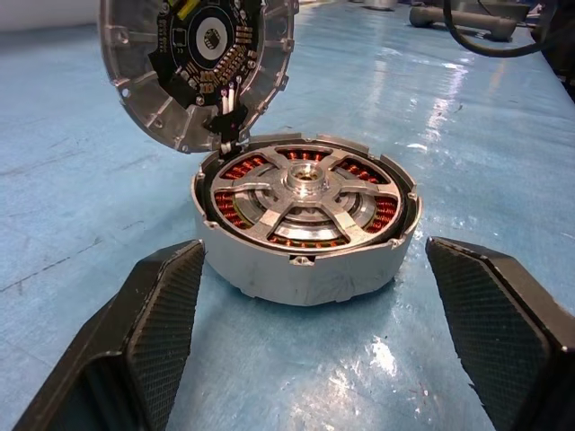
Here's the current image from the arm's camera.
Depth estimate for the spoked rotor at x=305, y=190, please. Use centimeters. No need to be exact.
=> Approx. 14 cm
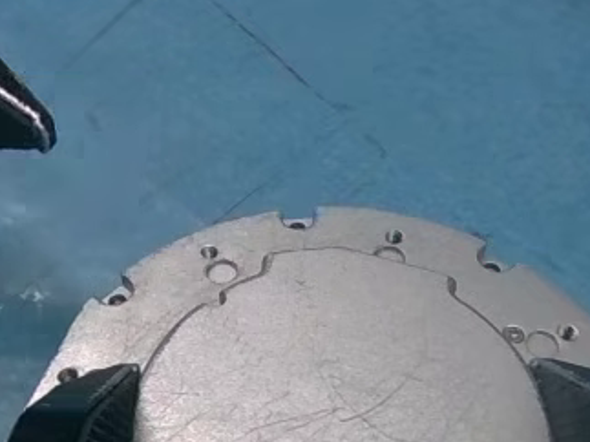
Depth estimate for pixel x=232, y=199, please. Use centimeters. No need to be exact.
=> Approx. 18 cm
